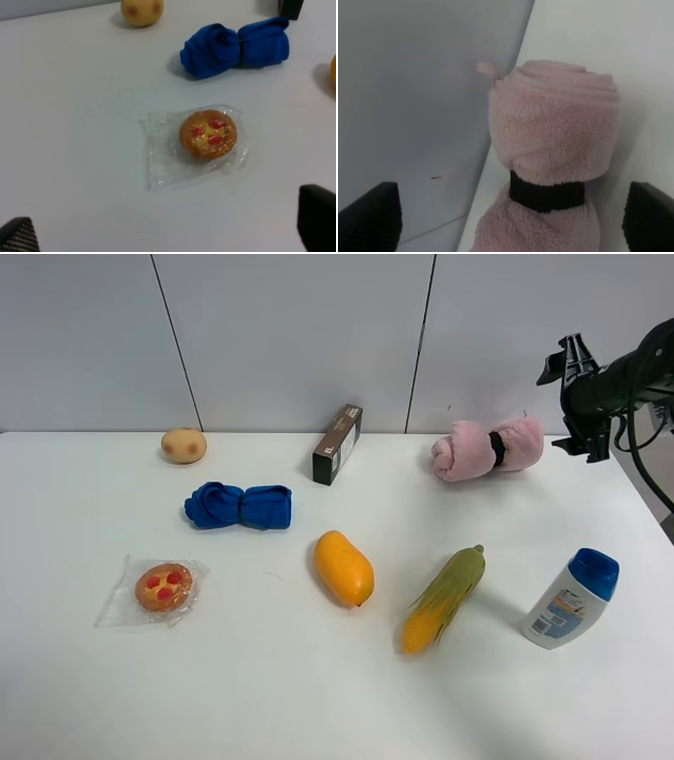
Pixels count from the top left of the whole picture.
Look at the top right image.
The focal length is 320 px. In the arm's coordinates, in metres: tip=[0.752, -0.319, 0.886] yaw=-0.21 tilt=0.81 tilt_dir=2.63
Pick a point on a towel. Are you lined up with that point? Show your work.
Towel: pixel (553, 131)
Going straight down, the gripper lands at: (664, 143)
Gap right in the image ~ -0.043 m
Gap up in the image ~ 0.012 m
Image right, in the arm's axes = (cos(yaw), sin(yaw)) = (cos(-0.21), sin(-0.21)) = (0.978, -0.208)
Image up, in the arm's axes = (-sin(yaw), cos(yaw)) = (0.208, 0.978)
Move = gap right * image right + gap up * image up = -0.043 * (0.978, -0.208) + 0.012 * (0.208, 0.978) = (-0.040, 0.021) m
New position = tip + move = (0.752, -0.319) + (-0.040, 0.021) = (0.712, -0.298) m
Length of the move = sqrt((-0.040)**2 + 0.021**2) = 0.045 m
Lined up (within 0.02 m)? 0.045 >= 0.02, so no
